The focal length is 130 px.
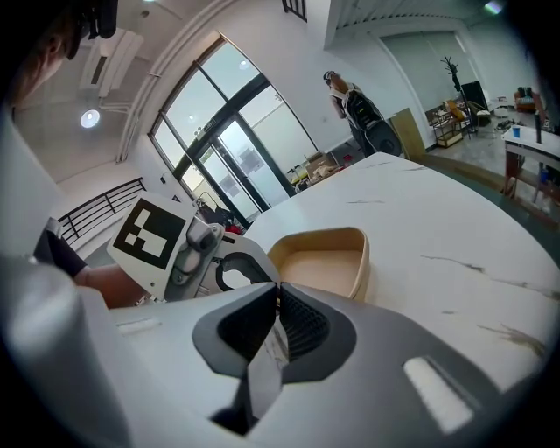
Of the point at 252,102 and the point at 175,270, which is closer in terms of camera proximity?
the point at 175,270

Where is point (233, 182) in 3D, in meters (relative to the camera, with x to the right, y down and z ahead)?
(-1.180, -0.918, 3.155)

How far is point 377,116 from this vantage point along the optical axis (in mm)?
1027

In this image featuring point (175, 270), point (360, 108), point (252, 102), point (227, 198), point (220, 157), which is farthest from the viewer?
point (227, 198)

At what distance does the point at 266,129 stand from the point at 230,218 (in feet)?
7.396

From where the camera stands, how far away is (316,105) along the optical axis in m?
1.864

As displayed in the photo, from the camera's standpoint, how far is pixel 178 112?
237.5cm

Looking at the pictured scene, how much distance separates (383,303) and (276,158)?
293.7 cm

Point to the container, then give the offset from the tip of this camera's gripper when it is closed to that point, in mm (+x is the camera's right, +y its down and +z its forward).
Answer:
[324,262], offset (79, 18, 99)

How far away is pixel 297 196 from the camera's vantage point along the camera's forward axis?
24.94 inches

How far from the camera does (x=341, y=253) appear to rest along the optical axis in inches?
7.71

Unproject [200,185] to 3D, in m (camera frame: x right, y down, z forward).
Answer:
(-2.213, -0.922, 3.317)

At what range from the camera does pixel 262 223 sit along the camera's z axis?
616 mm

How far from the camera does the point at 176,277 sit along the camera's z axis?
0.352ft

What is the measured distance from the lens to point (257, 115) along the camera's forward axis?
7.596 feet

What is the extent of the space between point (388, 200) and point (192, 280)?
13.70 inches

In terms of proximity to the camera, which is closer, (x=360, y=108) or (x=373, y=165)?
(x=373, y=165)

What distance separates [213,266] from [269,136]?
295.0cm
